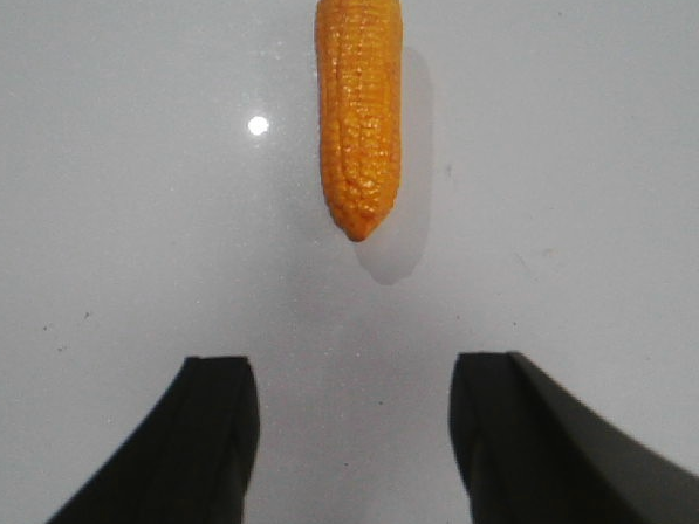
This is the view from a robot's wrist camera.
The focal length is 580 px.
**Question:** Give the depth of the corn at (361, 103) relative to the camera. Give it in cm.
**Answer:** 25.6 cm or so.

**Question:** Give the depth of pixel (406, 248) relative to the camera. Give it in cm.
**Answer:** 28.1 cm or so.

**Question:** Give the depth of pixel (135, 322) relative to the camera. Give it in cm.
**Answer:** 28.8 cm or so.

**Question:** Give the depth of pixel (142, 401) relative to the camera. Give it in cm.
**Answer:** 27.7 cm or so.

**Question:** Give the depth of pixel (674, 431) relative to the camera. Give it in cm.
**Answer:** 24.5 cm or so.

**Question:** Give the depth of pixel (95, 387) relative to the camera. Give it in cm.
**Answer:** 28.2 cm or so.

